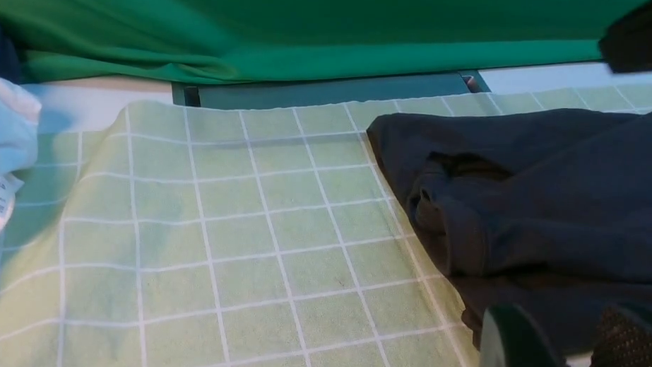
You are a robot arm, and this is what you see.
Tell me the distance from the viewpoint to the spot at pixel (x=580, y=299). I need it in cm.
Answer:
42.3
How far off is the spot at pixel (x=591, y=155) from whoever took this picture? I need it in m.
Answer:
0.502
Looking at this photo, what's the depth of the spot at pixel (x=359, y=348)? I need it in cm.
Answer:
39.8
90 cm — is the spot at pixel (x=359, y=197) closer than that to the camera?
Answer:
yes
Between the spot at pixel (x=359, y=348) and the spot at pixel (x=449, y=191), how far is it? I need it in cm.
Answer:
15.2
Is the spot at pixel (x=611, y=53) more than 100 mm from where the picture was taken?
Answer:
yes
